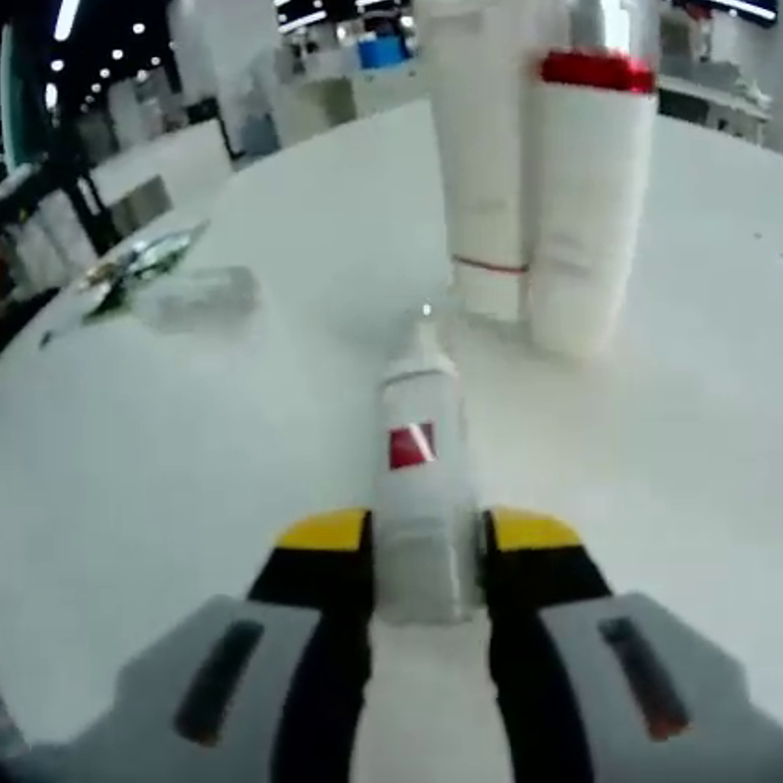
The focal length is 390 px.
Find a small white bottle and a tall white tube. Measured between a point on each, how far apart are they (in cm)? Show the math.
Small white bottle: pixel (424, 504), depth ≈ 9.6 cm
Tall white tube: pixel (474, 60), depth ≈ 10.9 cm
Difference across the image ≈ 14.2 cm
Depth difference = 10.9 - 9.6 = 1.3 cm
Straight-line distance = sqrt(difference across the image^2 + depth difference^2) = sqrt(14.2^2 + 1.3^2) = 14.3 cm
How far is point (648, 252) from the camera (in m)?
0.225
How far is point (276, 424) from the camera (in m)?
0.159
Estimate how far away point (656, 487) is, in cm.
11.7
